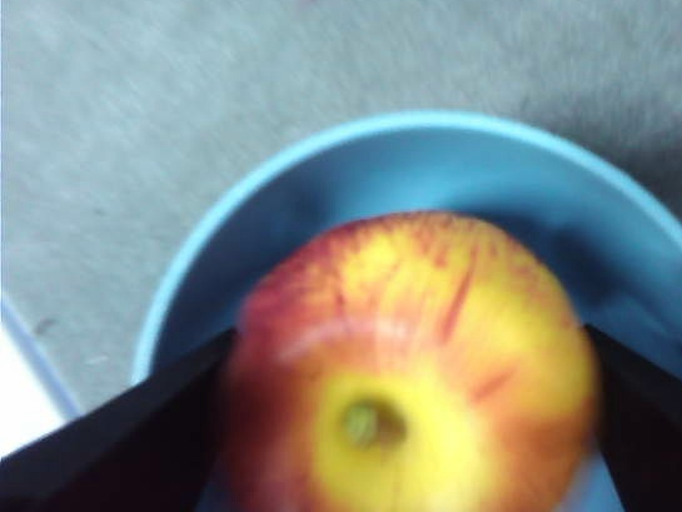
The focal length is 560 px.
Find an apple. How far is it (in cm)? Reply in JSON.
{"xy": [409, 371], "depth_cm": 8.5}
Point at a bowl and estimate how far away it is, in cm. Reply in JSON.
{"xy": [632, 268], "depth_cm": 11.6}
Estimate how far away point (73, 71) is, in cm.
19.6
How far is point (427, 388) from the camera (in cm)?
8.5
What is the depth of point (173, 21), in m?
0.19
